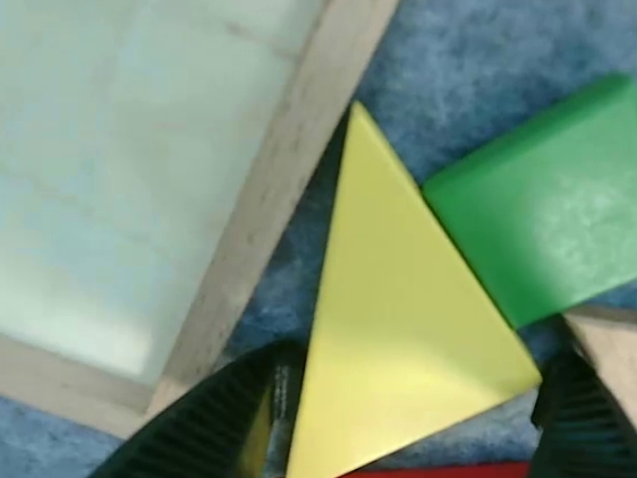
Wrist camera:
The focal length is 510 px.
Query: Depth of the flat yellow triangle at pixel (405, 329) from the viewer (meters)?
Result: 0.097
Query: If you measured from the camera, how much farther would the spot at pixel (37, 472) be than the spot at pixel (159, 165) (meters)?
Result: 0.041
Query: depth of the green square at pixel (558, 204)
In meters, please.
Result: 0.086
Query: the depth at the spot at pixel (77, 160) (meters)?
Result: 0.095
